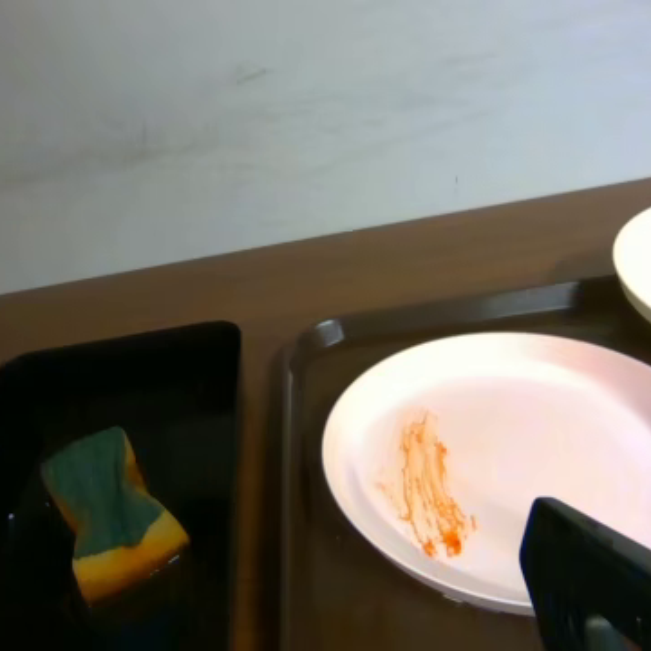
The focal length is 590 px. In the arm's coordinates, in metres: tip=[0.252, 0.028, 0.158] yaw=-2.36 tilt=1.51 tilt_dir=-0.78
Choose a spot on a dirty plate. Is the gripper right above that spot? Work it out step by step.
Dirty plate: pixel (500, 418)
Where the gripper would land: below the picture
Gap right in the picture ≈ 0.118 m
Gap up in the picture ≈ 0.196 m
Picture right, in the arm's axes = (cos(yaw), sin(yaw)) = (cos(-2.36), sin(-2.36)) = (-0.710, -0.704)
Picture up, in the arm's axes = (-sin(yaw), cos(yaw)) = (0.704, -0.710)
Move = gap right × picture right + gap up × picture up = 0.118 × (-0.710, -0.704) + 0.196 × (0.704, -0.710) = (0.054, -0.222) m
Goal = tip + move = (0.252, 0.028) + (0.054, -0.222) = (0.306, -0.194) m
Distance to move = √(0.054² + (-0.222)²) = 0.228 m
Lined up (within 0.02 m)? 0.228 ≥ 0.02, so no
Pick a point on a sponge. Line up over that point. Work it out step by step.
Sponge: pixel (131, 534)
Where the gripper would land: below the picture
Gap right in the picture ≈ -0.083 m
Gap up in the picture ≈ 0.132 m
Picture right, in the arm's axes = (cos(yaw), sin(yaw)) = (cos(-2.36), sin(-2.36)) = (-0.710, -0.704)
Picture up, in the arm's axes = (-sin(yaw), cos(yaw)) = (0.704, -0.710)
Move = gap right × picture right + gap up × picture up = -0.083 × (-0.710, -0.704) + 0.132 × (0.704, -0.710) = (0.152, -0.035) m
Goal = tip + move = (0.252, 0.028) + (0.152, -0.035) = (0.404, -0.007) m
Distance to move = √(0.152² + (-0.035)²) = 0.156 m
Lined up already (within 0.02 m)? 0.156 ≥ 0.02, so no
